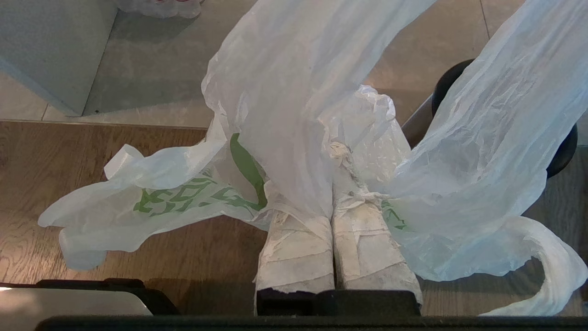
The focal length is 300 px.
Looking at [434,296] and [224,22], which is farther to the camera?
[224,22]

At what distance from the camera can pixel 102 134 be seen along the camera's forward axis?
75.1 cm

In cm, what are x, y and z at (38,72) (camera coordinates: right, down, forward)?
(-55.3, -20.5, 63.7)

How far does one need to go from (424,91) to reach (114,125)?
0.825 metres

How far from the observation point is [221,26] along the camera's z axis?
88.1 cm

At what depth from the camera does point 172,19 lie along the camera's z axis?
0.888 m

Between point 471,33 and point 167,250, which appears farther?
point 471,33

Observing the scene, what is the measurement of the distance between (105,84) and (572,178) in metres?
1.243

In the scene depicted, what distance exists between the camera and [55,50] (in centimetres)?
67.4

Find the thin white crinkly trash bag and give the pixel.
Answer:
(294, 115)

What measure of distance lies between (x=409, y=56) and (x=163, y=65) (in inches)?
27.43

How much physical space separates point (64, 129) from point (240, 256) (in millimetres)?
562

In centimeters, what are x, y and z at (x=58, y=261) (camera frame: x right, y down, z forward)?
(-51.5, 20.5, 64.2)

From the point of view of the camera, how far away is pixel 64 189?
69.8 centimetres

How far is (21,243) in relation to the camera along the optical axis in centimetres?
65.5

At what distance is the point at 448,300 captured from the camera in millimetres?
640

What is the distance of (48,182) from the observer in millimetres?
705
